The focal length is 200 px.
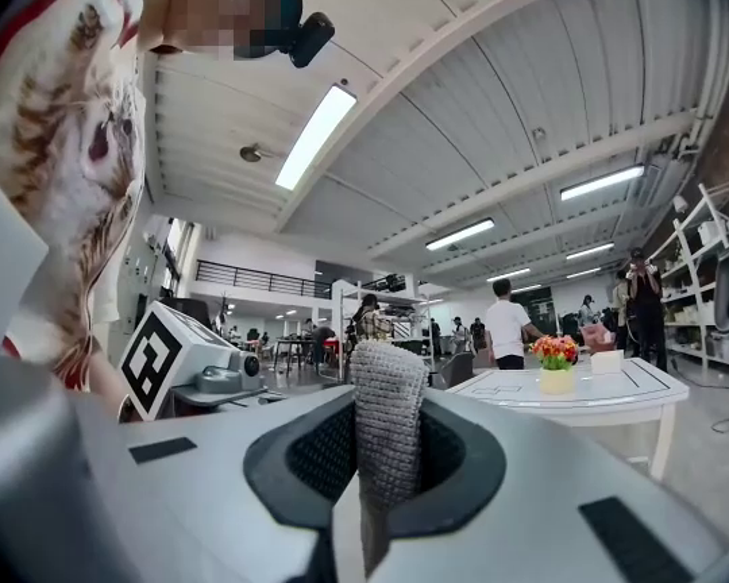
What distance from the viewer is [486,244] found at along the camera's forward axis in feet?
13.673

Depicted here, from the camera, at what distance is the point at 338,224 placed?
3489mm

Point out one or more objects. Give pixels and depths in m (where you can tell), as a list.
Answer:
- pot [556, 381]: 0.486 m
- grey knitted cloth [386, 406]

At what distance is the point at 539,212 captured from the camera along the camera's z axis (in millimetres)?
2777

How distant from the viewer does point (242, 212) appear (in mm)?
2918

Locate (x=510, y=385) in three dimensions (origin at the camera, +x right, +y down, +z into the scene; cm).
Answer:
(60.6, 40.2, 69.1)

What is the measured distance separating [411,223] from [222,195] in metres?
3.091

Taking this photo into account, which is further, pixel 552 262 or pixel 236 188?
pixel 552 262

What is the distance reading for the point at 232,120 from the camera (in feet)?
4.776

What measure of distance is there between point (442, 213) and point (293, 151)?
2.382 meters

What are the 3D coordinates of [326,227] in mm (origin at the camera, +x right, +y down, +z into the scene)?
(-705, -1156, 3570)

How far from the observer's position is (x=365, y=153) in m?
2.001

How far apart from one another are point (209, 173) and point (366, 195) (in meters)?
2.149

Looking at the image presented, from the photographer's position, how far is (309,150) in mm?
1548

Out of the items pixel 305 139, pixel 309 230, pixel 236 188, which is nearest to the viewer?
pixel 305 139

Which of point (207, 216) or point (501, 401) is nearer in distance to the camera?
point (501, 401)

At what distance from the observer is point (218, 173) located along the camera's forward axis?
211.3cm

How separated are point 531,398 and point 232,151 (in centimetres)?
312.1
